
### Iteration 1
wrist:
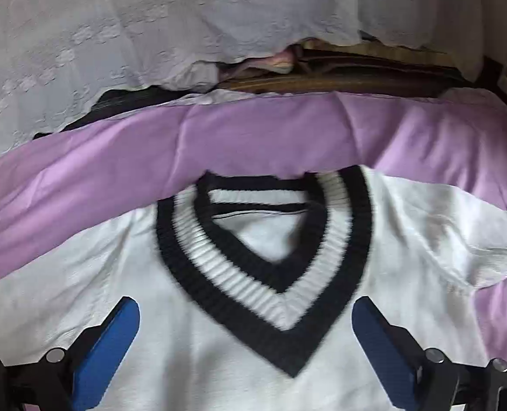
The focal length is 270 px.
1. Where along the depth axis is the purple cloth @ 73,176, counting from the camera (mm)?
353
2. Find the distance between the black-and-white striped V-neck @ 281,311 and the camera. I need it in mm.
184

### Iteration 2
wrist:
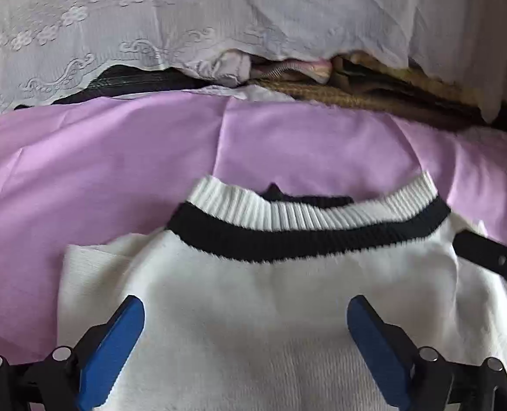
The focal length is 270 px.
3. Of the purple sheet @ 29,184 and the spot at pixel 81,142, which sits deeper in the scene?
spot at pixel 81,142
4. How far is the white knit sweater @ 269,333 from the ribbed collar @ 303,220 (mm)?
95
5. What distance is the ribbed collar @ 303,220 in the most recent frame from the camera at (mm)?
199

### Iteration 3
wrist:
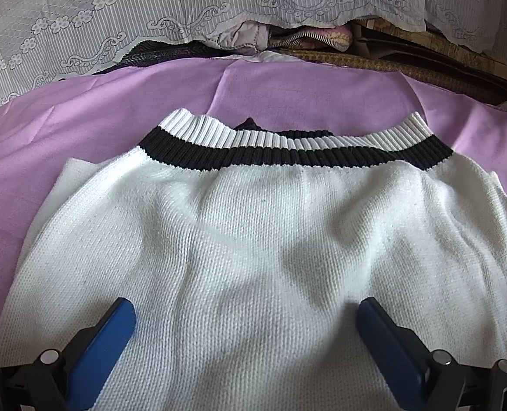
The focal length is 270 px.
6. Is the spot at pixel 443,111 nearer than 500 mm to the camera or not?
yep
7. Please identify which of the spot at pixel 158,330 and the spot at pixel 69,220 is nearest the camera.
spot at pixel 158,330
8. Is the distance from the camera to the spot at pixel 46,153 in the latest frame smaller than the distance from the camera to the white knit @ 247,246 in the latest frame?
nope
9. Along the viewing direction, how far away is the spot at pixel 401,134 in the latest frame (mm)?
208
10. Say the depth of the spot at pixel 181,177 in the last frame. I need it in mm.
178
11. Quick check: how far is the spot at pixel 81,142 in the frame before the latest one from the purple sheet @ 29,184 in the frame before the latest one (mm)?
85
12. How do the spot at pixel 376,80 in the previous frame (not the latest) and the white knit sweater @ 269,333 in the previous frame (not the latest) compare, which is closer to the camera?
white knit sweater @ 269,333 in the previous frame (not the latest)
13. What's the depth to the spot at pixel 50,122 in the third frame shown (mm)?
281
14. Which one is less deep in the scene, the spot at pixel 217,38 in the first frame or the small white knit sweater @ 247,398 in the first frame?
small white knit sweater @ 247,398 in the first frame
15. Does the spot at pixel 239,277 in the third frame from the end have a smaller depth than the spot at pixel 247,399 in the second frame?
nope
